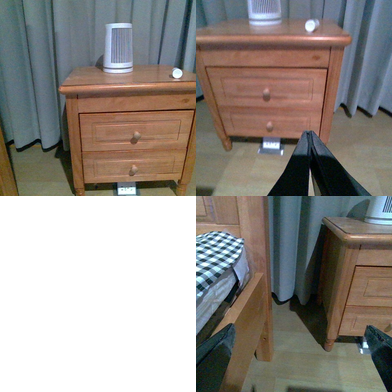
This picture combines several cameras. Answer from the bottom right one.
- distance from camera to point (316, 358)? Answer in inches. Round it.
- roughly 27 in
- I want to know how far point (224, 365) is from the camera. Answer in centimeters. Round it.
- roughly 9 cm
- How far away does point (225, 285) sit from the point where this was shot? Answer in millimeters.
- roughly 280 mm
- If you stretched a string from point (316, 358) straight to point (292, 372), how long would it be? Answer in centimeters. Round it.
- roughly 12 cm
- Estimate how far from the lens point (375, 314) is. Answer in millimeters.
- roughly 575 mm
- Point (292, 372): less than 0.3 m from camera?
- nope
